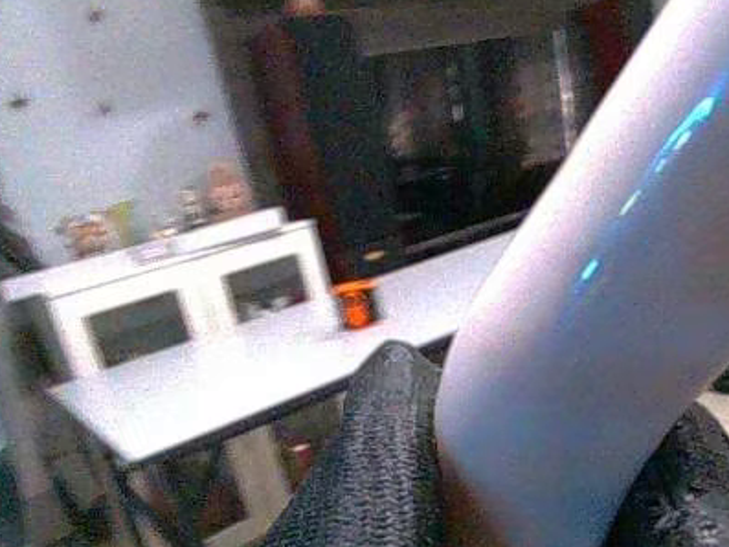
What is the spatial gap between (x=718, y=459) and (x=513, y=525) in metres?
0.021

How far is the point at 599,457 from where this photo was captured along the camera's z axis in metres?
0.063

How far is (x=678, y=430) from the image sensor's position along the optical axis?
69mm

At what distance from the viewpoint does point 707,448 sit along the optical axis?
69mm

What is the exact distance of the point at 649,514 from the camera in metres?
0.062

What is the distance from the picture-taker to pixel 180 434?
0.956 m

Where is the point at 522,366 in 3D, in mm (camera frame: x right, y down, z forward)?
(14, 8, 65)

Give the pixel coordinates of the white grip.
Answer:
(682,223)

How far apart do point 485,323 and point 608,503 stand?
0.020 metres

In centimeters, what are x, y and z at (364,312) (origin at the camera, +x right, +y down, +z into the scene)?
(0.2, 6.4, 120.0)

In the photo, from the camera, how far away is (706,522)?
5.8 cm

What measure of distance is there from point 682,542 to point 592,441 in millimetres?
11

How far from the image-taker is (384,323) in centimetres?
118.4

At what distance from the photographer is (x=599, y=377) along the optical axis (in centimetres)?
6.2
